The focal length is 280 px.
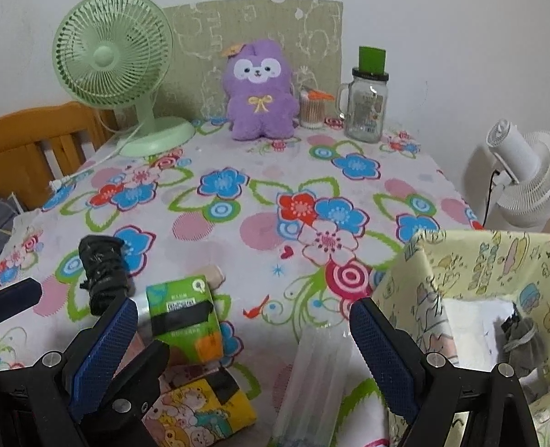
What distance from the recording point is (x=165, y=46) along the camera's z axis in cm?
36.3

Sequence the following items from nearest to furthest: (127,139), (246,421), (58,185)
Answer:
(246,421) < (58,185) < (127,139)

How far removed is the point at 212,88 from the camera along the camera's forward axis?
59.3 centimetres

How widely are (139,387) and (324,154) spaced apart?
46.1 cm

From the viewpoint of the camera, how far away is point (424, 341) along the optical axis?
14.1 cm

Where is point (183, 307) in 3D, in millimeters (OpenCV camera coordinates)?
(-72, 68, 211)

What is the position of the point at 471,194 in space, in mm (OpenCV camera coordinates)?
(665, -95, 780)

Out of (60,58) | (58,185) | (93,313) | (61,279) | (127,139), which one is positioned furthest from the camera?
(127,139)

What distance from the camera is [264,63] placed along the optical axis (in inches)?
19.43

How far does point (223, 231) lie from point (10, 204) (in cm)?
92.4

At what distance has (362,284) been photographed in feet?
0.902

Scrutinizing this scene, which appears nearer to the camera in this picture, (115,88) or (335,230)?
(335,230)

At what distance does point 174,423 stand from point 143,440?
0.108m

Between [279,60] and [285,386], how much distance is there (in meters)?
0.548

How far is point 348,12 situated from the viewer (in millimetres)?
477

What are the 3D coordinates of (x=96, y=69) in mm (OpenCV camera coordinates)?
(-276, -248, 334)

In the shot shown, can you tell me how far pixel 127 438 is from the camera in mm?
63

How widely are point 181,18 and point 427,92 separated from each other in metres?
0.612

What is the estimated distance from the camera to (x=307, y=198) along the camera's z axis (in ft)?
1.266

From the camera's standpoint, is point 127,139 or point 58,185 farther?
point 127,139

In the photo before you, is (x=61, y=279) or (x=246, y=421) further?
(x=61, y=279)

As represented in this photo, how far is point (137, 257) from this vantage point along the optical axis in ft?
0.975

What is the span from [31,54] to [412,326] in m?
0.958
